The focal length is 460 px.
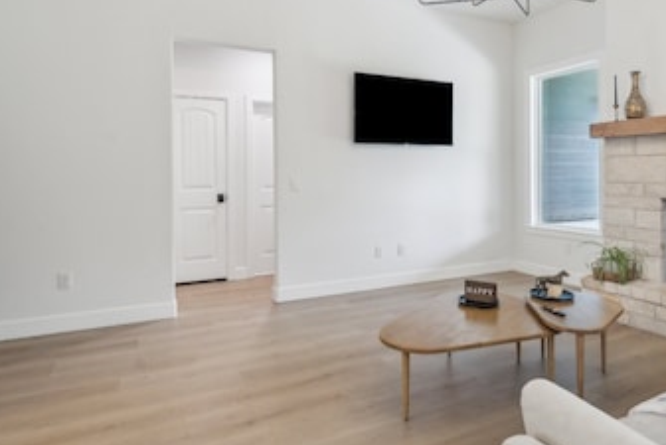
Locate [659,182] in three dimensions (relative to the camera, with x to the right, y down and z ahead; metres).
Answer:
(2.55, -0.32, 3.42)

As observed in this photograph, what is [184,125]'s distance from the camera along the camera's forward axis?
5279 millimetres

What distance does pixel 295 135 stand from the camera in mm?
4280

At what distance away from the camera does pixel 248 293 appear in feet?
15.8

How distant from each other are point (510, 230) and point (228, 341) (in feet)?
11.6

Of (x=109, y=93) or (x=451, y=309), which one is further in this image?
(x=109, y=93)

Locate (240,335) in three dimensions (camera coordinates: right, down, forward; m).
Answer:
(-0.66, 0.80, 3.56)

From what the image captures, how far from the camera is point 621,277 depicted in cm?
359

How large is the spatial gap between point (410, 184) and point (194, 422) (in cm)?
316

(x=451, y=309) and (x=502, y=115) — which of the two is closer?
(x=451, y=309)

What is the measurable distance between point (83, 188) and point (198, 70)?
2.19 meters

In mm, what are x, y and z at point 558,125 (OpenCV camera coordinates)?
(2524, -1098, 4911)

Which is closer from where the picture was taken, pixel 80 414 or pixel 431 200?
pixel 80 414

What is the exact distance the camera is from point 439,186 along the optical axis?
16.3ft

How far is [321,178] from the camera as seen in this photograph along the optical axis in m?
4.44

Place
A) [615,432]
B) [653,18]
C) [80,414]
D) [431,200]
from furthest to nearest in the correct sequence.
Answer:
[431,200]
[653,18]
[80,414]
[615,432]

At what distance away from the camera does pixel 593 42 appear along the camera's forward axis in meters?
4.19

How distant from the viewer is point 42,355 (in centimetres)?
326

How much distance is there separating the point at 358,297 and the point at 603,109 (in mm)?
2818

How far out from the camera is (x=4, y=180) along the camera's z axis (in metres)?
3.46

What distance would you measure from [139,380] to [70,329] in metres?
1.17

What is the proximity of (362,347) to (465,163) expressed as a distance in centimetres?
270

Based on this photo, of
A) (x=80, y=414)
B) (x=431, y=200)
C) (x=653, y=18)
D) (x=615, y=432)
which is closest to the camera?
(x=615, y=432)
